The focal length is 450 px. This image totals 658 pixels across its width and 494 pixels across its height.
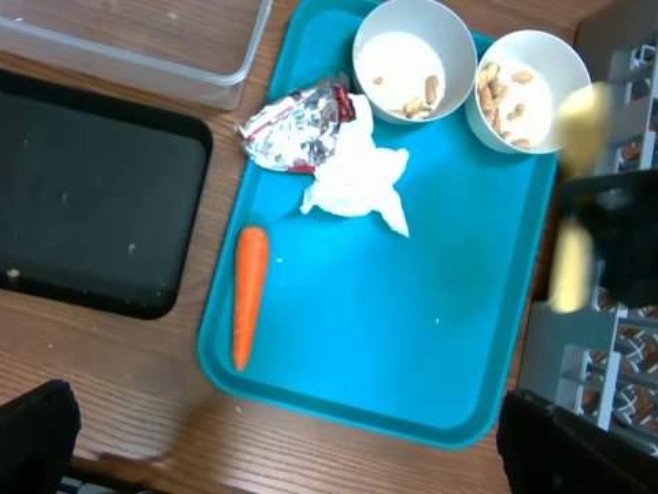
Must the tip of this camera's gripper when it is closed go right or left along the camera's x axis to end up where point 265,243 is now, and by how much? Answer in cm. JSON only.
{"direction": "left", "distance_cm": 5.0}

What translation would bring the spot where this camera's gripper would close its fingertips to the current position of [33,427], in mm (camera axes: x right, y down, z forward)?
(-43, -2, -20)

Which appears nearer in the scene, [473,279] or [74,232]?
[74,232]

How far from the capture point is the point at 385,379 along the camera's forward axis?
447 mm

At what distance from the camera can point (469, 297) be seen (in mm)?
467

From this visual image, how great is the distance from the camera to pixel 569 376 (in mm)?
405

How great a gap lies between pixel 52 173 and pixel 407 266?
0.356 metres

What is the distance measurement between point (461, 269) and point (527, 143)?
0.483ft

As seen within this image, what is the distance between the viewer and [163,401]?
1.345 feet

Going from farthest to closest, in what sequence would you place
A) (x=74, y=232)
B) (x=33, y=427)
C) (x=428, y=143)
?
(x=428, y=143) > (x=74, y=232) > (x=33, y=427)

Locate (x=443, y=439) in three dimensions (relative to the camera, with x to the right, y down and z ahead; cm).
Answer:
(11.1, 18.9, 44.7)

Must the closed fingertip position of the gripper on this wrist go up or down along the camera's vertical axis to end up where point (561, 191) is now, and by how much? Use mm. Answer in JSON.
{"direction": "up", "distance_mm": 70}

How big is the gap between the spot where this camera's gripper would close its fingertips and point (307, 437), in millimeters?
371

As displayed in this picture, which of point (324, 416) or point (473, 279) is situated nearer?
point (324, 416)

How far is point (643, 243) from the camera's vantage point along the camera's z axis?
0.781 ft

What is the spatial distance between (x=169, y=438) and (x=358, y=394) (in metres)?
0.187

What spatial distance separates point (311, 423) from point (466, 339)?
17.7 centimetres

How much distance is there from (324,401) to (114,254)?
24.6 centimetres

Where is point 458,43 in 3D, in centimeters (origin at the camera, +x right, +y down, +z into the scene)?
(12.4, -19.7, 44.1)

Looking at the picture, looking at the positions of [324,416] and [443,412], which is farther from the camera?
[443,412]

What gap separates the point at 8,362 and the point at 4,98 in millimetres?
250

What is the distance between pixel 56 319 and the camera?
15.57 inches

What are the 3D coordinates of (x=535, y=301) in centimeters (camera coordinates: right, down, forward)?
(21.3, 5.6, 48.1)

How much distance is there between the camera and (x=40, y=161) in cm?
39.8

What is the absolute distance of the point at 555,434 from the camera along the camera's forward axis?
80mm

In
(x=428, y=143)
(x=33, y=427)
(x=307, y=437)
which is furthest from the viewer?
(x=428, y=143)

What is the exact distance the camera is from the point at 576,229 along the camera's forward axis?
0.277 meters
